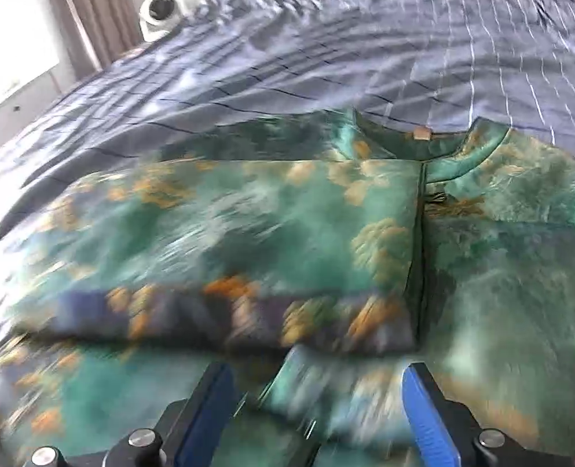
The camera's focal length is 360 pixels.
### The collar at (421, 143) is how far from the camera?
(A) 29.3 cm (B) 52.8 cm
(A)

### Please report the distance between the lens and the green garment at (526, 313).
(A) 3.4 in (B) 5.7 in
(B)

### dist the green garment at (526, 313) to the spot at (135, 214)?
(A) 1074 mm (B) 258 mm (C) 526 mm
(B)

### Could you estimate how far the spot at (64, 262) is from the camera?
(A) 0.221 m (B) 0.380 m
(A)

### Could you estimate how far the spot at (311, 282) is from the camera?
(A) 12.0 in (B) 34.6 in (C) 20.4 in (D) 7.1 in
(D)

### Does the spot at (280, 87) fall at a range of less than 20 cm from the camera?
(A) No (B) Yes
(A)

